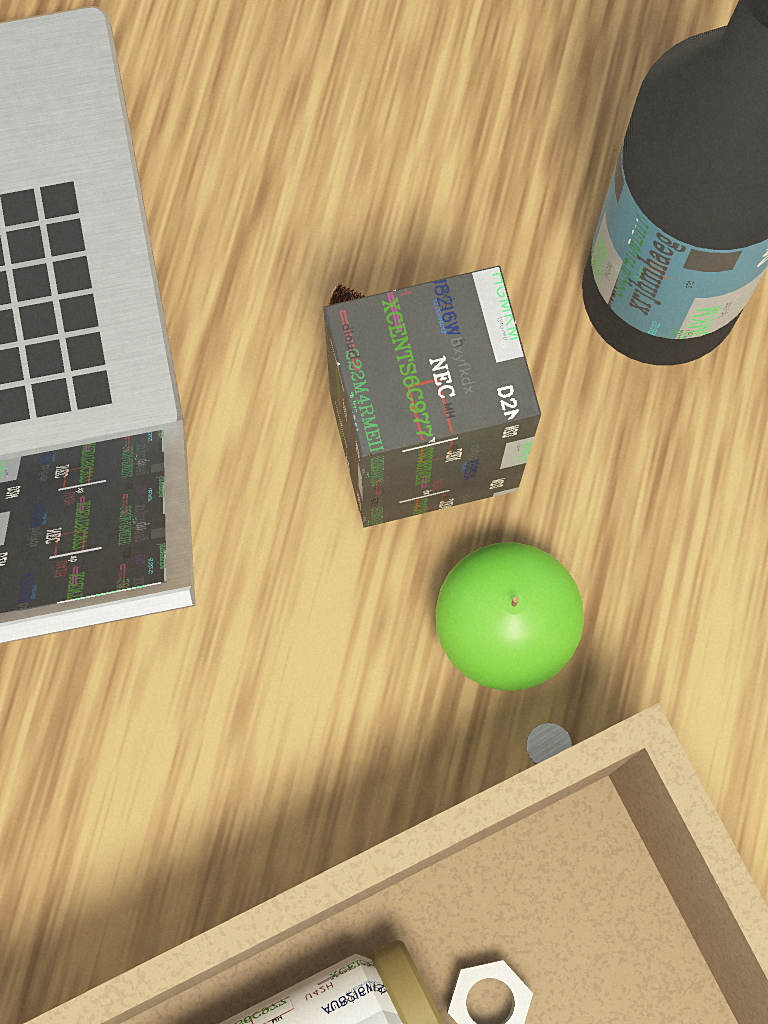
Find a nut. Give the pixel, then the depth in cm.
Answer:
(497, 973), 80.8 cm

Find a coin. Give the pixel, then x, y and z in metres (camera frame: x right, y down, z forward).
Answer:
[547, 741], at (0.073, 0.102, 0.848)

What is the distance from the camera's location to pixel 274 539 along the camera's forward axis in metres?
0.87

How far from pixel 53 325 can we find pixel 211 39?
0.547ft

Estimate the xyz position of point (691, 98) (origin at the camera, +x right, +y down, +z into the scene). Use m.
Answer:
(0.111, -0.149, 0.683)

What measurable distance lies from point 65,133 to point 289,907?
0.40m

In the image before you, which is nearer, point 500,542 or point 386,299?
point 386,299

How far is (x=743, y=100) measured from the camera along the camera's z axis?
26.23 inches

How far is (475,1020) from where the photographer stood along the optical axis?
820 millimetres

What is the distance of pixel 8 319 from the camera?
2.889 feet

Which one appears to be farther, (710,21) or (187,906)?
(710,21)

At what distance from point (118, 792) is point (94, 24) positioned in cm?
36.7

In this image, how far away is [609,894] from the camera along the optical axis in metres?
0.83

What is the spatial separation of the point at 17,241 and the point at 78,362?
0.07 metres

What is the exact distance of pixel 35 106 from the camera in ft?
2.97

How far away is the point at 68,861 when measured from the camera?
2.747ft

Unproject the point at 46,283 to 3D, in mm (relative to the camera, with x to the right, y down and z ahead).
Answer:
(-157, -106, 885)

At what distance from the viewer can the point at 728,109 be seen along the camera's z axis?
2.204ft

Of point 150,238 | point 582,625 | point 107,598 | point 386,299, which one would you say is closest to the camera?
point 107,598
